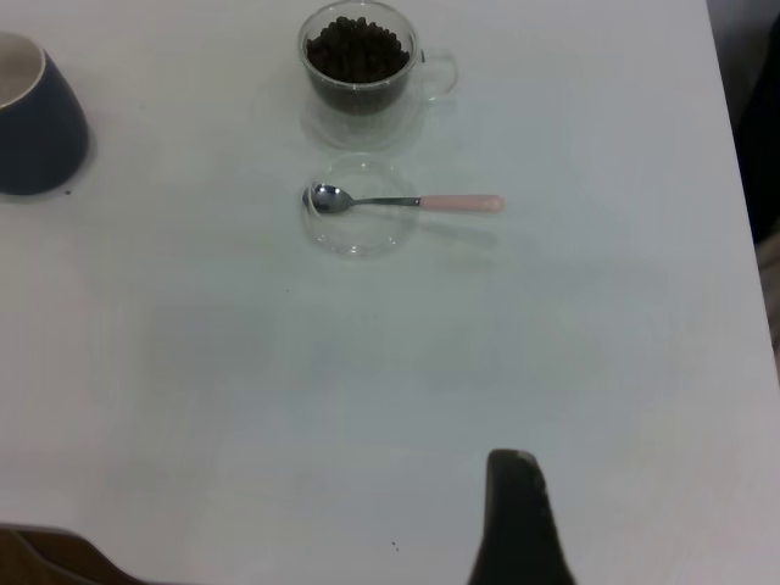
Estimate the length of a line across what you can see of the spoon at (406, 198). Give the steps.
Real size ≈ 14.9 cm
Edge pixels: (304, 198), (502, 198)
Size in pixels = 502 - 304 = 198 px
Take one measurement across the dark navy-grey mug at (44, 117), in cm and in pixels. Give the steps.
Real size ≈ 10.2 cm
Edge pixels: (44, 51), (44, 190)
Size in pixels = 190 - 51 = 139 px
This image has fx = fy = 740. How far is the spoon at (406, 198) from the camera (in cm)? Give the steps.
Distance from the camera = focal length * real size / size in pixels = 740 * 14.9 / 198 = 55.7 cm
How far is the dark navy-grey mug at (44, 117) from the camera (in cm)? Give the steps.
Distance from the camera = focal length * real size / size in pixels = 740 * 10.2 / 139 = 54.3 cm
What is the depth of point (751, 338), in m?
0.512
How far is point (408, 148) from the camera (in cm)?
58.3
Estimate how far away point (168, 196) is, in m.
0.554
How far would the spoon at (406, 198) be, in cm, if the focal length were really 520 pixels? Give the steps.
Distance from the camera = focal length * real size / size in pixels = 520 * 14.9 / 198 = 39.1 cm
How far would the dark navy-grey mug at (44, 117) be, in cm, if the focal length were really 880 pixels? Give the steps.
Distance from the camera = focal length * real size / size in pixels = 880 * 10.2 / 139 = 64.6 cm
